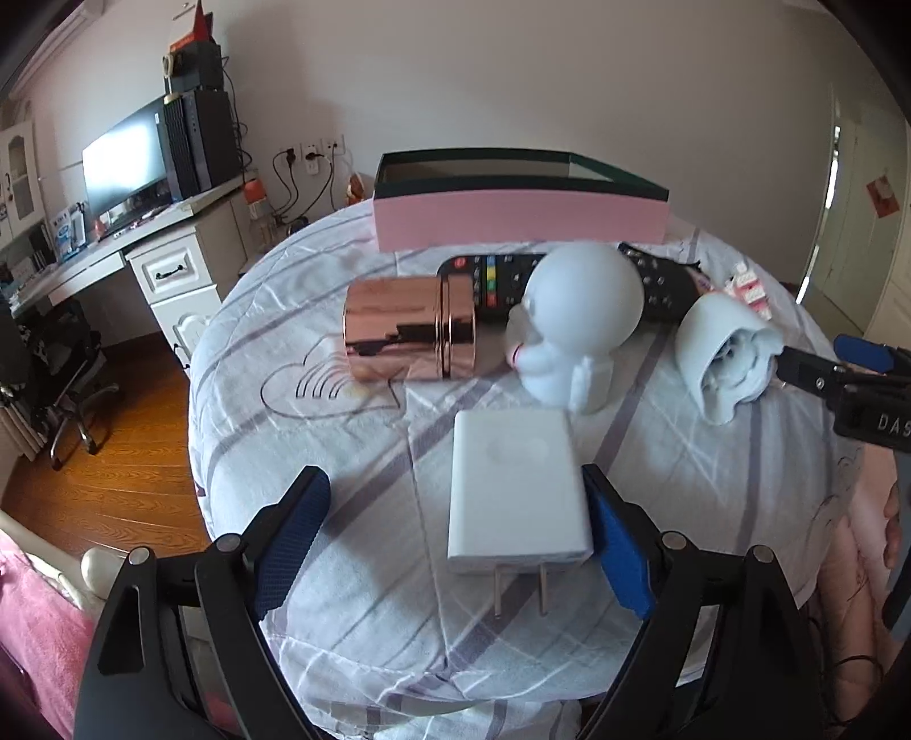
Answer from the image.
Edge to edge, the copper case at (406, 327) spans 5.2 cm.
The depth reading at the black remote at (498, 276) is 18.3 cm.
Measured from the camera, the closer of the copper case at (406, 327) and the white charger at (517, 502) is the white charger.
